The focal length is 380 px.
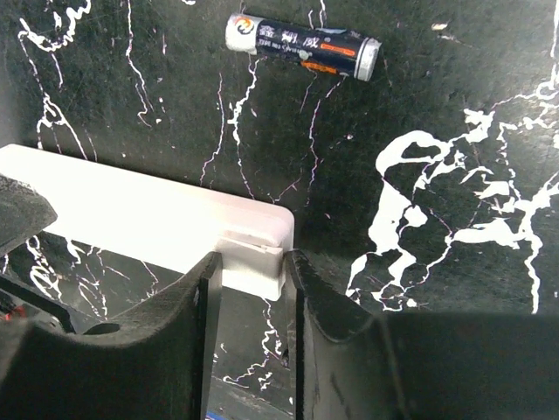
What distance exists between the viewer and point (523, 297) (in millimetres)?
134

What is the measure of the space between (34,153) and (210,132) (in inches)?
3.75

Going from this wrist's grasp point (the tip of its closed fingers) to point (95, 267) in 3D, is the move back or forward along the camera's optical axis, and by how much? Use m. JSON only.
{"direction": "forward", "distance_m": 0.082}

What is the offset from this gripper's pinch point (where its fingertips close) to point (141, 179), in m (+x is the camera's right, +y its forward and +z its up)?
(-0.048, 0.010, 0.032)

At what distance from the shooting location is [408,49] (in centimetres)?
10.1

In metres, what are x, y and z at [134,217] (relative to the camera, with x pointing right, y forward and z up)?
(-0.059, 0.152, -0.003)

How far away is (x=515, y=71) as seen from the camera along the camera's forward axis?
9.5 cm

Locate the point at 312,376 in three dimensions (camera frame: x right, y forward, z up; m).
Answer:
(0.007, 0.078, -0.035)

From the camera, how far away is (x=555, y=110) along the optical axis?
0.097 meters

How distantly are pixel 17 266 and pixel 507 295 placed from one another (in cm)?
30.8

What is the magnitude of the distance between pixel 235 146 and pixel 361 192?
4.8 cm

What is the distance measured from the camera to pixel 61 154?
17.8 centimetres

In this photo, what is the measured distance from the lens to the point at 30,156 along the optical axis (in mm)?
172

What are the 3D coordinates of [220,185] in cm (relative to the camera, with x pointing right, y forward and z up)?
(-2.4, 15.3, 1.0)

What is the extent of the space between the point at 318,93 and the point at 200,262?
6.6 cm

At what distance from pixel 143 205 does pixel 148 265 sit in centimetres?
6.9

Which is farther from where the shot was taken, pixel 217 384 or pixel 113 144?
pixel 217 384

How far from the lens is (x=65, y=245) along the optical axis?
228 mm

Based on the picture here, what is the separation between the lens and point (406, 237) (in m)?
0.136

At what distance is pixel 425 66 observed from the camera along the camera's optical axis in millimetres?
102

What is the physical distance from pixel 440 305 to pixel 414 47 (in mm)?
98

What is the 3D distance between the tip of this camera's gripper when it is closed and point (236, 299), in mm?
56

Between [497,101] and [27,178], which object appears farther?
[27,178]

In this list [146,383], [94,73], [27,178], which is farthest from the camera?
[27,178]

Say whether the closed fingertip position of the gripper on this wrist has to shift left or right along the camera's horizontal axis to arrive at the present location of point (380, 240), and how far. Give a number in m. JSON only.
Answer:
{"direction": "right", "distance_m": 0.048}

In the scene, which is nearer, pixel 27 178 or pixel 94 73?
pixel 94 73

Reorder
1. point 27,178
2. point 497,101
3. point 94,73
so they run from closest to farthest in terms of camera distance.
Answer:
point 497,101
point 94,73
point 27,178
